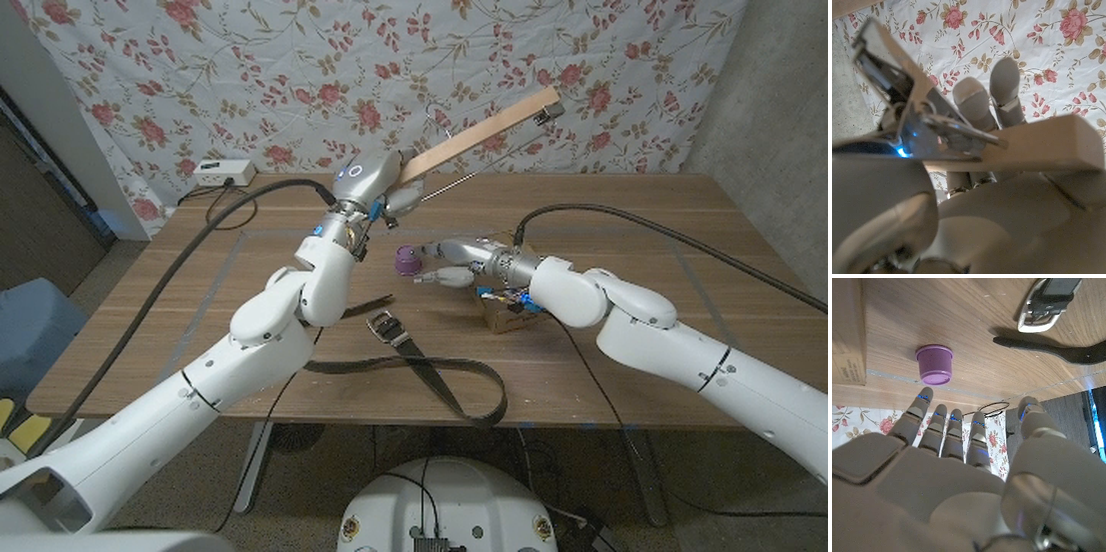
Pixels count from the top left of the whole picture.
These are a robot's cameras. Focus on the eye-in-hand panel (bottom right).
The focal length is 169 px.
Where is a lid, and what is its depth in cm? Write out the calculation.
Position in the image: (935, 364)
Edge pixels: (918, 368), (951, 361)
Size in the image = sqrt((951 - 918)^2 + (368 - 361)^2) = 34 px
Physical size ≈ 5.4 cm
Depth = focal length * physical size / size in the image = 169 * 5.4 / 34 = 26.8 cm
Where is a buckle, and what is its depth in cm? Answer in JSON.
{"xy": [1047, 300], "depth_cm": 19.2}
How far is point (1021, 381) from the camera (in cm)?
48.2
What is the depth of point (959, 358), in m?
0.312
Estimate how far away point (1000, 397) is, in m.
0.628
